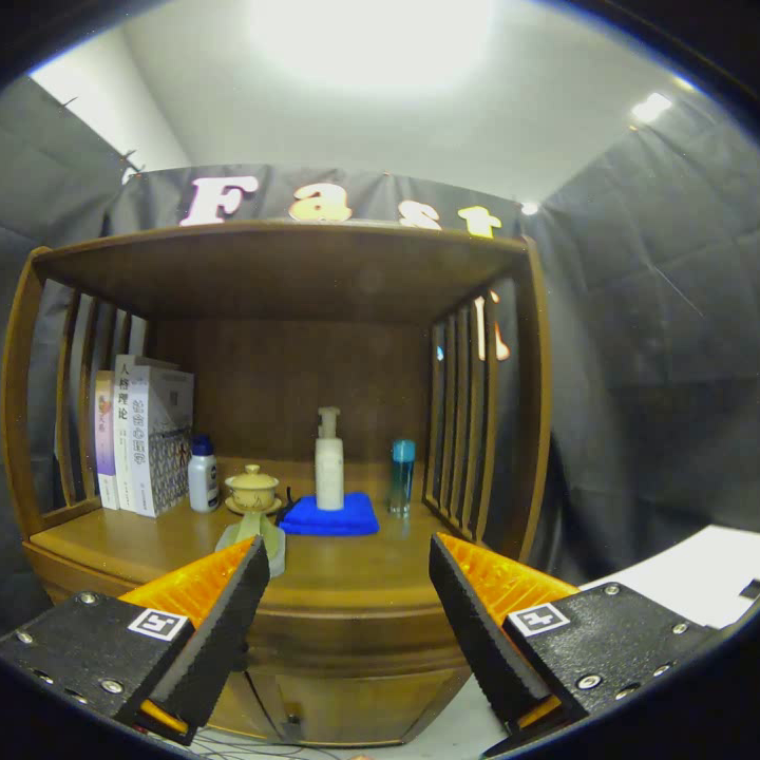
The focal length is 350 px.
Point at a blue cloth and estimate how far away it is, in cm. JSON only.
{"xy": [350, 520], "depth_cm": 43.5}
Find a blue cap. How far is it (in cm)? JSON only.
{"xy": [402, 450], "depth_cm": 50.4}
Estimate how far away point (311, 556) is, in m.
0.358
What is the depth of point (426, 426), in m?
0.605
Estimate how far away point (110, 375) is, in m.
0.413
